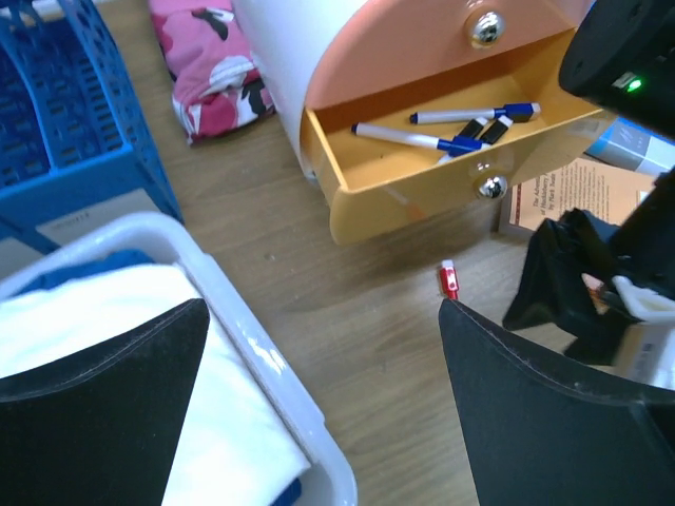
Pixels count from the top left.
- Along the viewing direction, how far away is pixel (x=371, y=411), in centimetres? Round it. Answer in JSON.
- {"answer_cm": 36}
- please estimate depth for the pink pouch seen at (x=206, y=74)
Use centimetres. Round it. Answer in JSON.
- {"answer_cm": 43}
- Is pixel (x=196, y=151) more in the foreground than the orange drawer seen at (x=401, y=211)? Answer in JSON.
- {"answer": false}
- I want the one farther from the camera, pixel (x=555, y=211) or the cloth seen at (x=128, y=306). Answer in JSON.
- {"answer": "pixel (x=555, y=211)"}
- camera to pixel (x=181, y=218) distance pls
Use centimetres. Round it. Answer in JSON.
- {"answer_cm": 41}
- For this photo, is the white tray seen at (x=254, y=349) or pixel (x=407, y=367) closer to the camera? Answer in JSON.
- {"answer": "white tray seen at (x=254, y=349)"}
